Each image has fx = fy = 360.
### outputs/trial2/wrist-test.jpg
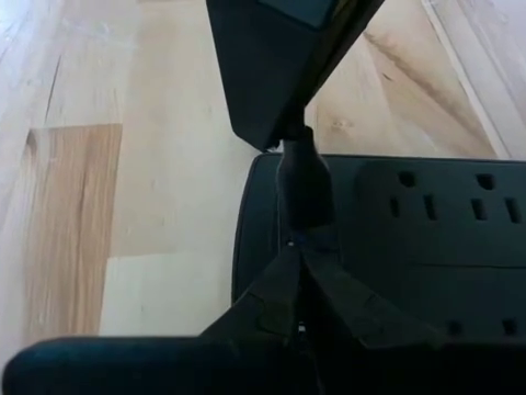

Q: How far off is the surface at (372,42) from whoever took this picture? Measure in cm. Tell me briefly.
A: Around 21.7 cm.
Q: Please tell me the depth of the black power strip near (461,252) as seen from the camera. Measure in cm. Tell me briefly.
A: Approximately 11.9 cm.
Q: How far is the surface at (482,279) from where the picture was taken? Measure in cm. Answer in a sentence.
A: It's about 11.5 cm away.
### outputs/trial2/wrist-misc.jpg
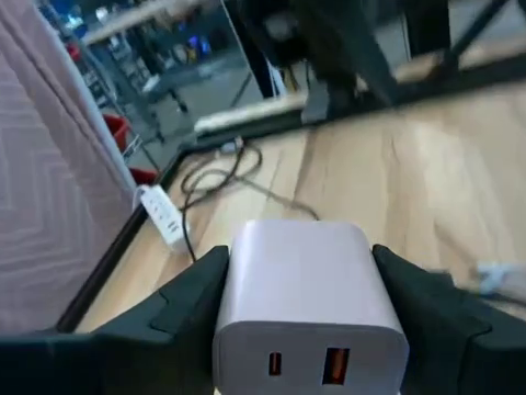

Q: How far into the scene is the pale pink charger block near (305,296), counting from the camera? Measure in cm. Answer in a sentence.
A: It's about 8.5 cm away.
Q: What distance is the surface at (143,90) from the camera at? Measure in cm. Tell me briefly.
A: 374.5 cm, roughly.
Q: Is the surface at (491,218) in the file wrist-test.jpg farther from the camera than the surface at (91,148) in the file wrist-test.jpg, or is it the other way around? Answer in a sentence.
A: The surface at (91,148) in the file wrist-test.jpg lies farther out.
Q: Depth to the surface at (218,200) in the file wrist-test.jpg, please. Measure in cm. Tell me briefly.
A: 16.0 cm or so.
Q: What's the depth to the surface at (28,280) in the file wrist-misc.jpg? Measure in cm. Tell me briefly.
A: Depth: 106.9 cm.
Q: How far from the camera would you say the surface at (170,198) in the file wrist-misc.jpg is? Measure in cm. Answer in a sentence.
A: I'd estimate 68.6 cm.
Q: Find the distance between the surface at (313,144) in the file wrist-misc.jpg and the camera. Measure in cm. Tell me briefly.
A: Around 63.5 cm.
